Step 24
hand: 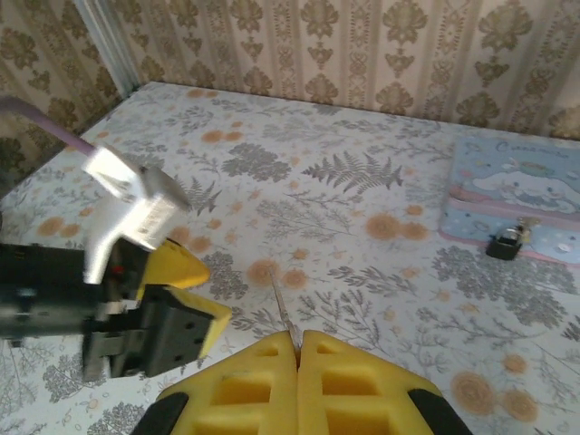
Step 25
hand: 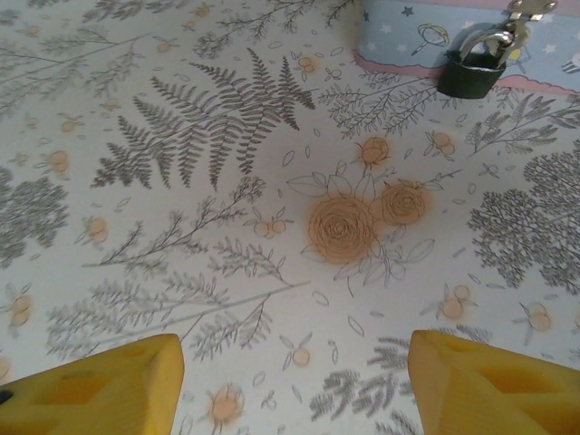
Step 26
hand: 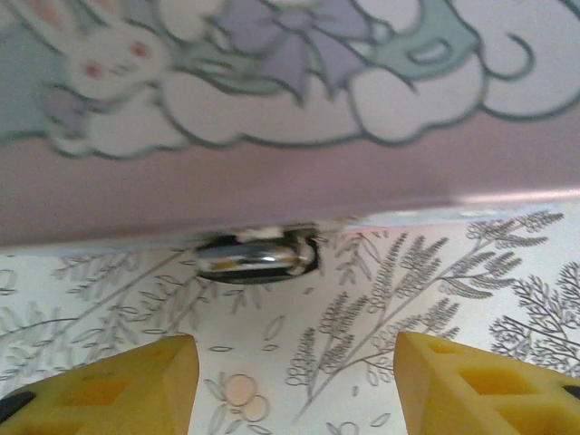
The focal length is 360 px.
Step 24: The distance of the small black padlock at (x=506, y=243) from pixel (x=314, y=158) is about 12.2 in.
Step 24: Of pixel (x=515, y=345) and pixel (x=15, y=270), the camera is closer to pixel (x=15, y=270).
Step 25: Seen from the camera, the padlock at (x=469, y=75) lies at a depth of 8.6 in.
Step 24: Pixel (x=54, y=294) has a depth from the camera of 8.2 in.
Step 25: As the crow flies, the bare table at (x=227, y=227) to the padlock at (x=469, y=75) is 7.0 in.
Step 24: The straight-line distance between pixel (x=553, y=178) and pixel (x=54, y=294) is 19.8 in.
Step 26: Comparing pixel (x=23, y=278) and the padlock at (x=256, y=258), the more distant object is pixel (x=23, y=278).
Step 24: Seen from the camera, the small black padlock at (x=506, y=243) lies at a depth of 16.4 in.
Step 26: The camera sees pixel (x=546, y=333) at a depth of 4.6 in.
